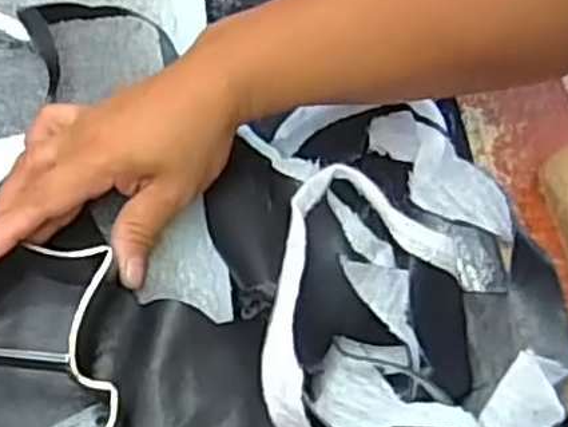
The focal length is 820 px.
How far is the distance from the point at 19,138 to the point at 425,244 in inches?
9.33

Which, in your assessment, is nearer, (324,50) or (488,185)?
(324,50)

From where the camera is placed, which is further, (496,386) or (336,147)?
(336,147)

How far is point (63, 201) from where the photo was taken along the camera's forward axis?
15.48 inches

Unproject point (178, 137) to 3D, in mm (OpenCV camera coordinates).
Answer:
(-53, -38, 407)

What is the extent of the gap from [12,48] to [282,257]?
9.28 inches

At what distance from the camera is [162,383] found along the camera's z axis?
391 mm

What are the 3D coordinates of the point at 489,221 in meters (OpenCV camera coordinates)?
(0.109, 0.004, 0.459)

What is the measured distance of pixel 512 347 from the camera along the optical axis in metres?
0.425

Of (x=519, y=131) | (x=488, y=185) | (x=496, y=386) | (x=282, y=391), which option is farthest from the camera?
(x=519, y=131)

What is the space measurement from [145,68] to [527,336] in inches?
10.36

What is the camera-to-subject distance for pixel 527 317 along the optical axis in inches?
16.81

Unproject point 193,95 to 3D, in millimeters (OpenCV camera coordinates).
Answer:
(-46, -60, 409)

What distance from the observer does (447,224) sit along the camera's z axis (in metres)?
0.470

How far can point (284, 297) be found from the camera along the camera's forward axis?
393mm

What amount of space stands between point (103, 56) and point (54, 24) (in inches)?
1.67

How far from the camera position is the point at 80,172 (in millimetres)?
394

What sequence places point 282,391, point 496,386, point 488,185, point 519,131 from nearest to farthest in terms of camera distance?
1. point 282,391
2. point 496,386
3. point 488,185
4. point 519,131

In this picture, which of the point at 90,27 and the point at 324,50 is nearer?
the point at 324,50

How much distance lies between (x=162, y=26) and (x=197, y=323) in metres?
0.212

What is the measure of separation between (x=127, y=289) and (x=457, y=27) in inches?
8.30

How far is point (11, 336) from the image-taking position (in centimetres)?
41.1

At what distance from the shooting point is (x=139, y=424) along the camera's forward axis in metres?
0.387
